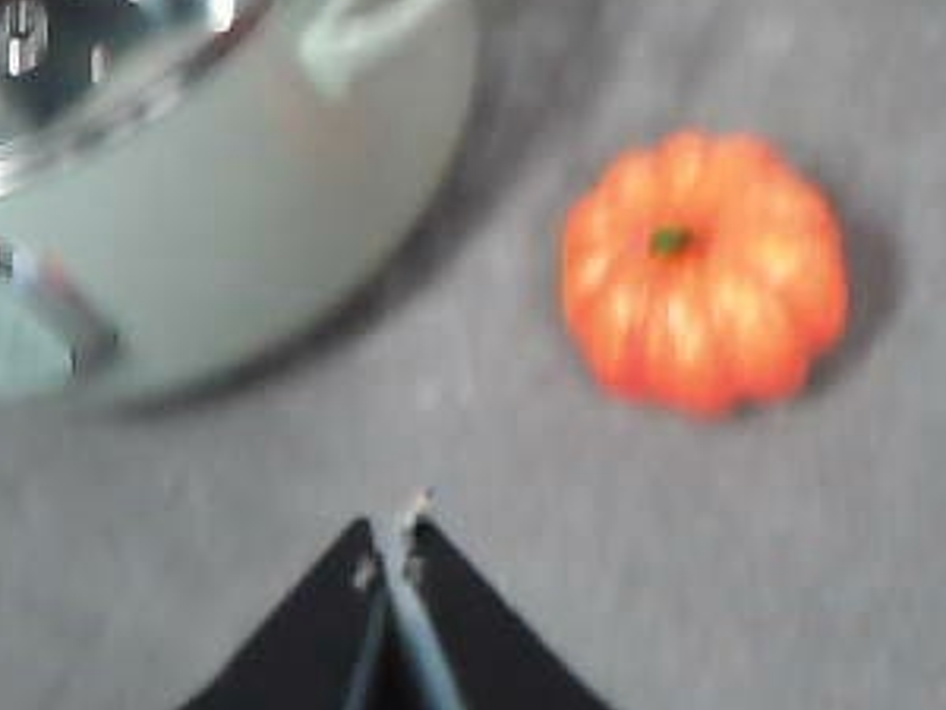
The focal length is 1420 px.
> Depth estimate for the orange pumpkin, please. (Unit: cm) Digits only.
38
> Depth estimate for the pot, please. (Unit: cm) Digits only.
54
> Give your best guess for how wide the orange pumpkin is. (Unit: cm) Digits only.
8
